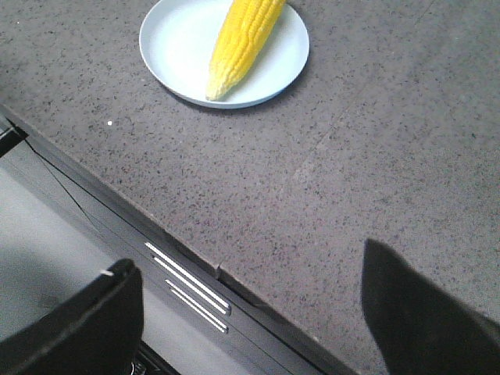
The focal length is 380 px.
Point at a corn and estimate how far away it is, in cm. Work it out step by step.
Position in the image: (251, 19)
Edge pixels: (218, 37), (257, 54)
Size in the image = sqrt((257 - 218)^2 + (54 - 37)^2) = 43 px
Real size ≈ 4.3 cm
Depth = focal length * real size / size in the image = 380 * 4.3 / 43 = 38.0 cm
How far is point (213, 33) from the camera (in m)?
0.45
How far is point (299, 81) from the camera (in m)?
0.42
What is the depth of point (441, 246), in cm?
34.4
